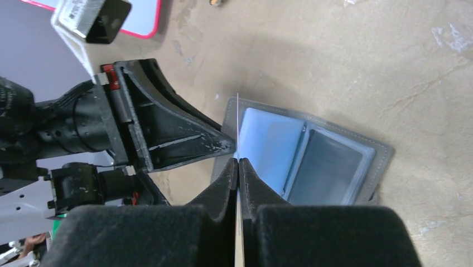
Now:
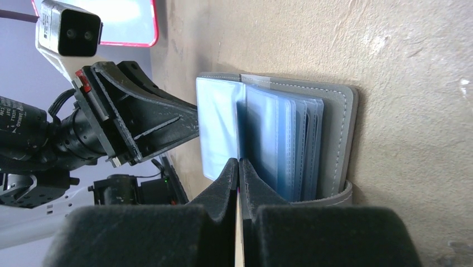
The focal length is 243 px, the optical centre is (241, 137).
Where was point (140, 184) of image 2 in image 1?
[99, 173]
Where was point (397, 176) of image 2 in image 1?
[405, 192]
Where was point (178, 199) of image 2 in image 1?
[148, 192]
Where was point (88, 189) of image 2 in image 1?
[45, 179]
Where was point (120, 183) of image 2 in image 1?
[82, 172]
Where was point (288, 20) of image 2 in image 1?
[345, 91]
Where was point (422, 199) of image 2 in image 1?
[417, 203]
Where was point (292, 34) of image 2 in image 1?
[347, 100]
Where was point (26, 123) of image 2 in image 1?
moved
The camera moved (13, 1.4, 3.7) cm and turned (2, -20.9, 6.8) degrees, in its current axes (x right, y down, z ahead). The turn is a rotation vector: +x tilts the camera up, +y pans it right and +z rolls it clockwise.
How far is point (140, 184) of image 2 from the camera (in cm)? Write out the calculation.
Match in image 1: (99, 173)
Lens distortion: small
Corrected for the turn = (99, 173) rotated by (-2, 20.9, -6.8) degrees = (205, 187)
Parallax in x = 205 - 140 = 65 px
Pixels from centre = 205 - 241 = -36 px
Depth = (focal length * move right - pixels from centre * move ahead) / parallax = (243 * 13 - (-36) * 3.7) / 65 = (3159 - (-133.2)) / 65 = 3292.2 / 65 = 50.6 cm
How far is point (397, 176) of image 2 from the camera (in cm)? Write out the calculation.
Match in image 1: (405, 192)
Lens distortion: small
Corrected for the turn = (405, 192) rotated by (-2, 20.9, -6.8) degrees = (600, 192)
Parallax in x = 600 - 397 = 203 px
Pixels from centre = 600 - 241 = 359 px
Depth = (focal length * move right - pixels from centre * move ahead) / parallax = (243 * 13 - 359 * 3.7) / 203 = (3159 - 1328.3) / 203 = 1830.7 / 203 = 9.0 cm
